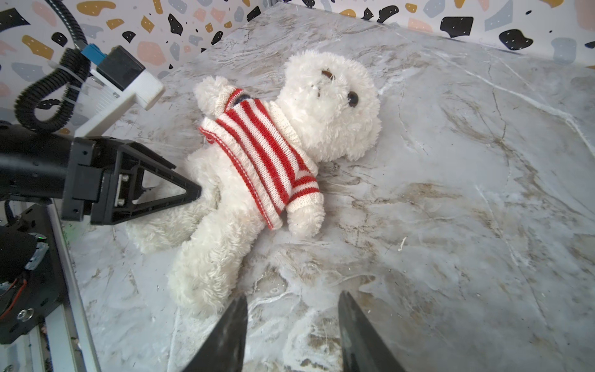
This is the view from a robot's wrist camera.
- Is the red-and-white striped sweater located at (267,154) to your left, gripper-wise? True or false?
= True.
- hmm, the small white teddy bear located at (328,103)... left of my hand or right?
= right
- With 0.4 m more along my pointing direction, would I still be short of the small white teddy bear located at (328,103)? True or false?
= False.
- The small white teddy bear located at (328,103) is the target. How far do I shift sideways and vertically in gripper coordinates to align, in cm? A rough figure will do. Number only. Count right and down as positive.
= (4, -6)
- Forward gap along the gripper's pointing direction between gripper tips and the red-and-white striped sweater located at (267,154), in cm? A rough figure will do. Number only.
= 15
